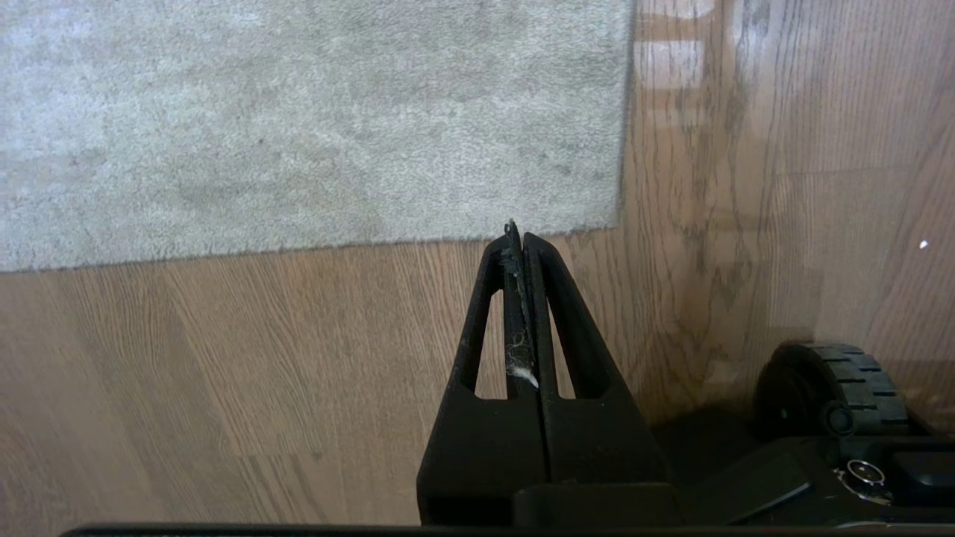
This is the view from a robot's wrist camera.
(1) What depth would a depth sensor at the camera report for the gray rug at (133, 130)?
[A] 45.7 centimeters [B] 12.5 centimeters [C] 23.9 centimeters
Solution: A
